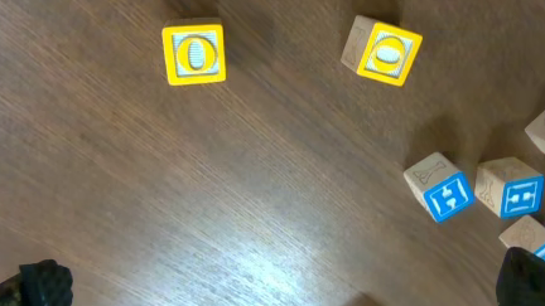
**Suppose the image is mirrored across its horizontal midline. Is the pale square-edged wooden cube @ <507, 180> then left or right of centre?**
Right

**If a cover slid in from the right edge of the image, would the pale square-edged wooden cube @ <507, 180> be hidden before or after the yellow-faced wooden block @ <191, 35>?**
Before

